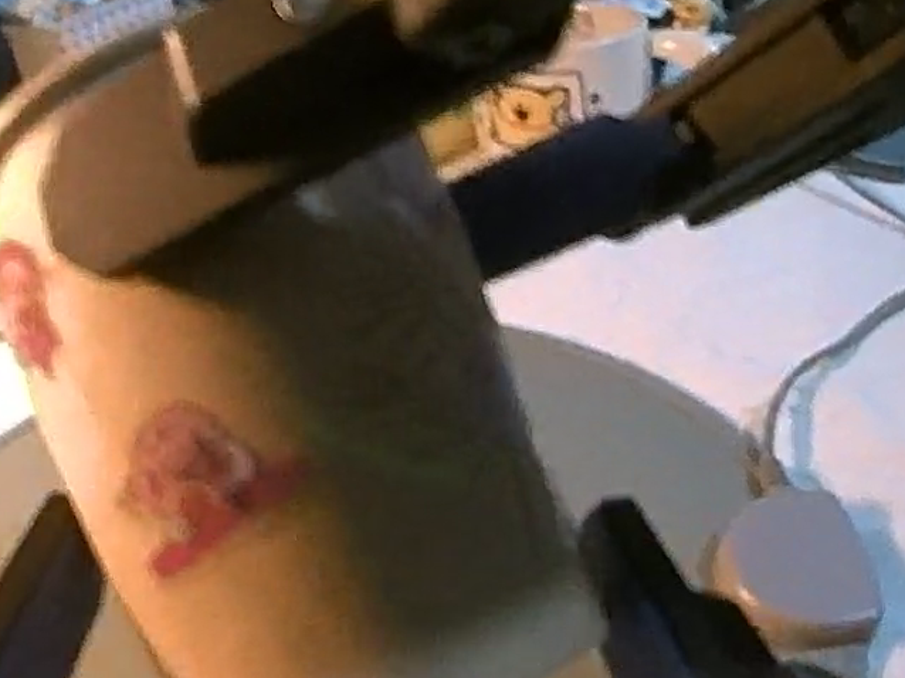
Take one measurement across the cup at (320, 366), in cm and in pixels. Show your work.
Physical size ≈ 4.9 cm
Edge pixels: (63, 476), (484, 297)
Size in the image = √((484 − 63)² + (476 − 297)²) = 457 px
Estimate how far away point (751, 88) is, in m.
0.12
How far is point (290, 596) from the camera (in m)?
0.08
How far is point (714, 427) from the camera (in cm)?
26.2
